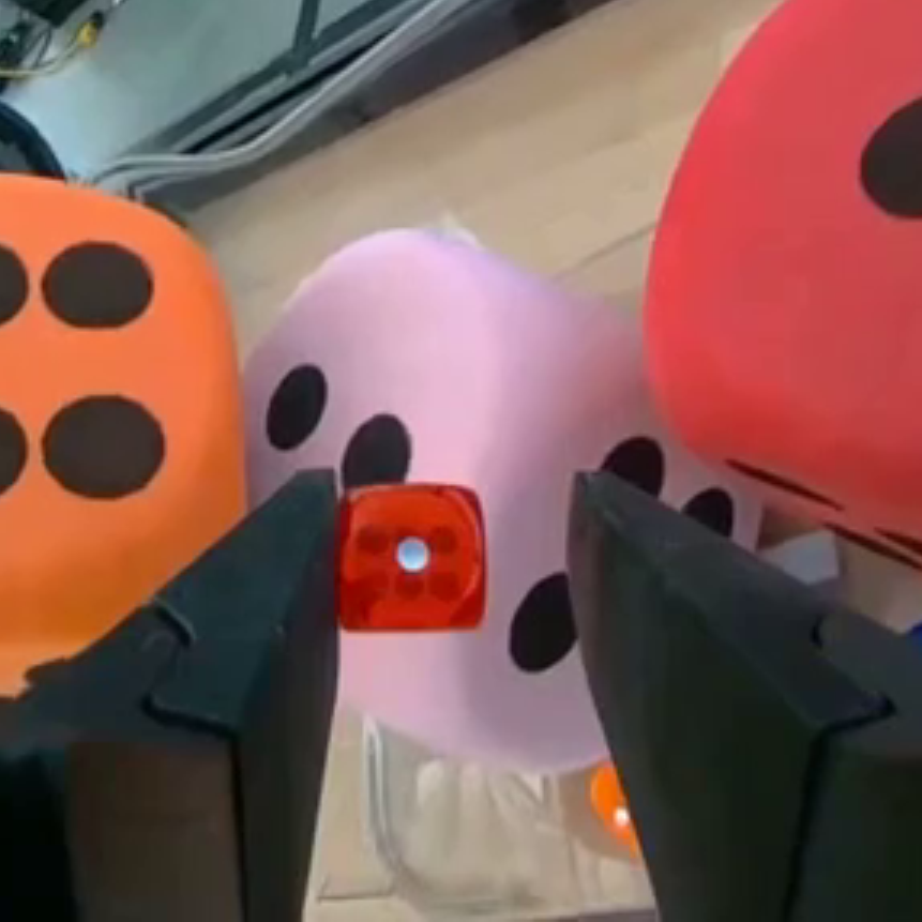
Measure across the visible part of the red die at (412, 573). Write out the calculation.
True span ~ 1.4 cm
Endpoints: (412, 486), (412, 631)
Span in pixels = 631 - 486 = 145 px
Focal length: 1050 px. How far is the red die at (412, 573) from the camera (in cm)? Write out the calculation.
Depth = focal length * true span / span in pixels = 1050 * 1.4 / 145 = 10.1 cm
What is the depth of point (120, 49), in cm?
294.2
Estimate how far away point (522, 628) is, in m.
0.17
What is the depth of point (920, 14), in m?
0.13
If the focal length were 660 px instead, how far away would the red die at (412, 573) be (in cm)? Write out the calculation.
Depth = focal length * true span / span in pixels = 660 * 1.4 / 145 = 6.4 cm
